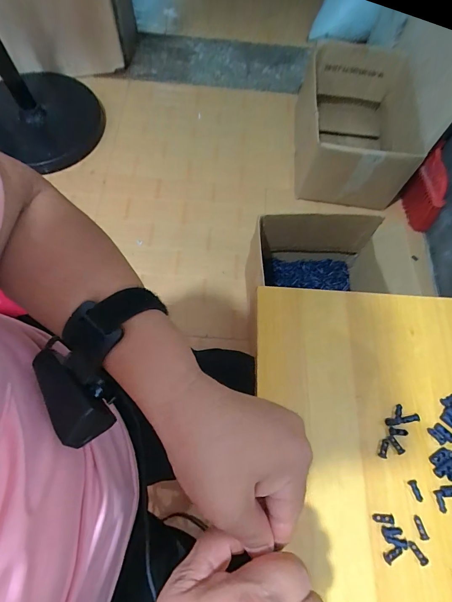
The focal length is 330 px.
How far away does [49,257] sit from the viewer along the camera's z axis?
0.21 m

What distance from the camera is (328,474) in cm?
28.8

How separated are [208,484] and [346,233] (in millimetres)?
699

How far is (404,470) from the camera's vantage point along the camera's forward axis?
291mm

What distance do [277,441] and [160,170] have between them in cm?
89.1

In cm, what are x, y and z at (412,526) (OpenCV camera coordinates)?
(15.7, 19.0, 27.5)

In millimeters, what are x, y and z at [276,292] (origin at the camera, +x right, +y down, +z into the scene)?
(53, -9, 346)

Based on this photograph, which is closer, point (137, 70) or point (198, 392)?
point (198, 392)

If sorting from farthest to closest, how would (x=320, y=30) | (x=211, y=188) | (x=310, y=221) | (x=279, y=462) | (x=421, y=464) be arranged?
(x=320, y=30)
(x=211, y=188)
(x=310, y=221)
(x=421, y=464)
(x=279, y=462)

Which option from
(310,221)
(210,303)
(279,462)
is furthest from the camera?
(210,303)

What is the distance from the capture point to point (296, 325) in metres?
0.33

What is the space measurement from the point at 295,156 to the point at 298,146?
2.8 centimetres

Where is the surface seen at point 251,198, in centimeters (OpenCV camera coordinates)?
(7.5, -30.8, 98.1)

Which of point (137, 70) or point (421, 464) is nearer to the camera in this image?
point (421, 464)

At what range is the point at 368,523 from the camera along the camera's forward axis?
0.28 metres

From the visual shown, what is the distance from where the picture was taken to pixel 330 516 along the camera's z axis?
0.902 feet

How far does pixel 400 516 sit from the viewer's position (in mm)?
277

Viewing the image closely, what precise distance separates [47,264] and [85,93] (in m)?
1.09

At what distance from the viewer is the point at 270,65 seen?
1114 mm

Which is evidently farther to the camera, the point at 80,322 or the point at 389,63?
the point at 389,63

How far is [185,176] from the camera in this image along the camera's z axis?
94.7cm

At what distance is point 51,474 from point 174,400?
0.10 m

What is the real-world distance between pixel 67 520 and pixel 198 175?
0.92 meters
